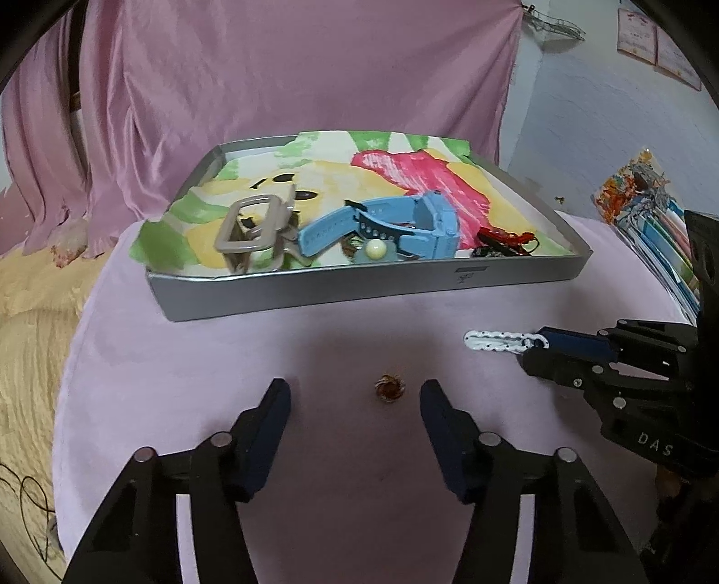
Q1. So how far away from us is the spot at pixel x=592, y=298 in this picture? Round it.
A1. 21cm

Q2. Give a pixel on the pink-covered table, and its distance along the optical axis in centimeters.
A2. x=314, y=498, 9cm

